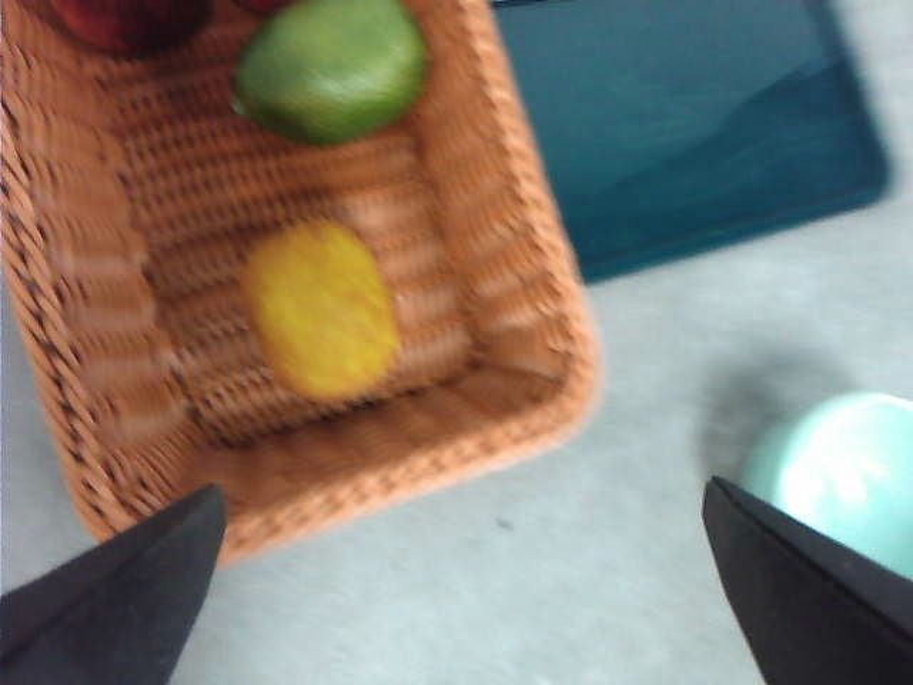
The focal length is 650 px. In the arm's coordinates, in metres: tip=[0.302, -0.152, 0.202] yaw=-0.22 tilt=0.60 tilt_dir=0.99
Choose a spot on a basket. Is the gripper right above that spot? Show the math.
Basket: pixel (86, 358)
Going straight down, the gripper lands at: (395, 488)
Gap right in the picture: about -0.105 m
Gap up in the picture: about 0.044 m
Picture right, in the arm's axes = (cos(yaw), sin(yaw)) = (cos(-0.22), sin(-0.22)) = (0.976, -0.218)
Picture up, in the arm's axes = (-sin(yaw), cos(yaw)) = (0.218, 0.976)
Move = gap right * picture right + gap up * picture up = -0.105 * (0.976, -0.218) + 0.044 * (0.218, 0.976) = (-0.093, 0.066) m
New position = tip + move = (0.302, -0.152) + (-0.093, 0.066) = (0.209, -0.086) m
Distance to move = sqrt((-0.093)^2 + 0.066^2) = 0.114 m
Lined up (within 0.02 m)? 0.114 >= 0.02, so no
